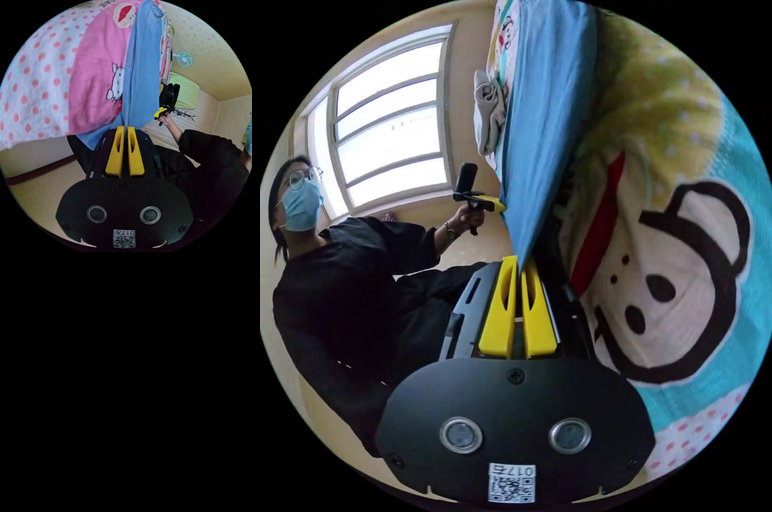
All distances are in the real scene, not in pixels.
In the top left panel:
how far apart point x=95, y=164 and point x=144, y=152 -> Looks like 5.5 centimeters.
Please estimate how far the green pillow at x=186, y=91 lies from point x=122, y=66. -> About 262.1 centimeters.
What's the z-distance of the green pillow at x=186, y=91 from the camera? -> About 166.6 centimeters.
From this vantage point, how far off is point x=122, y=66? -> Depth: 12.5 centimeters.
